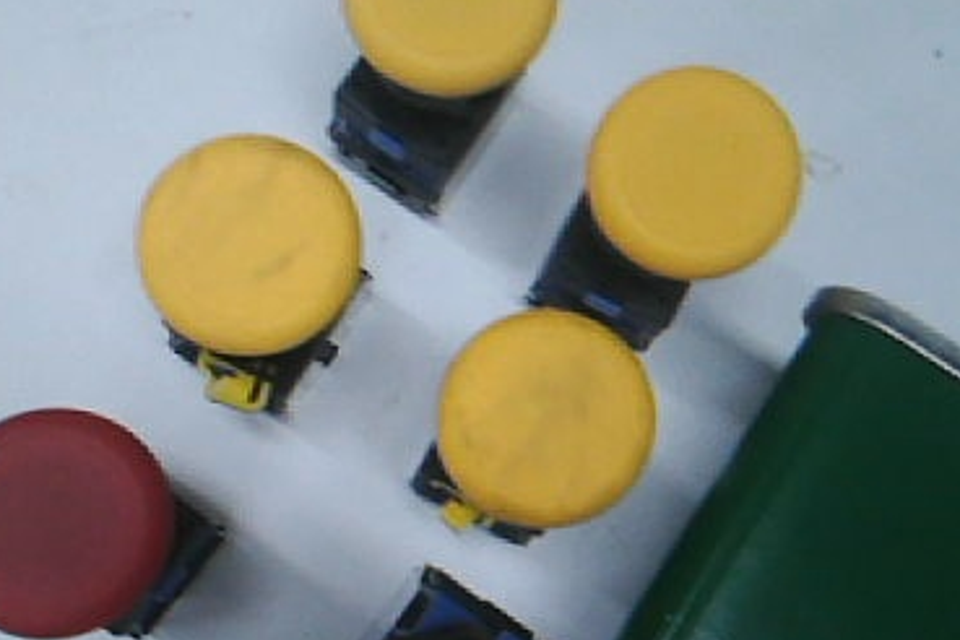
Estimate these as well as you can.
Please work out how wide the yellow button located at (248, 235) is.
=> 3.7 centimeters
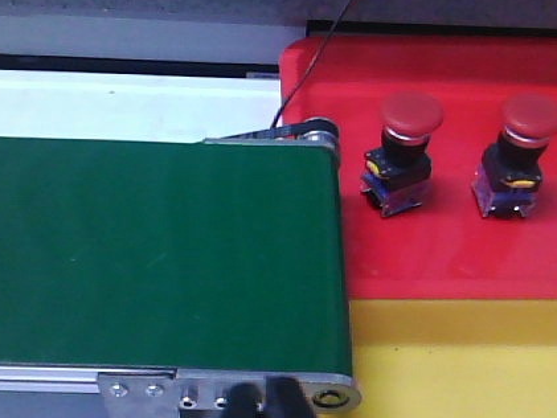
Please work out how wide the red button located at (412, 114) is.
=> 3.5 centimeters
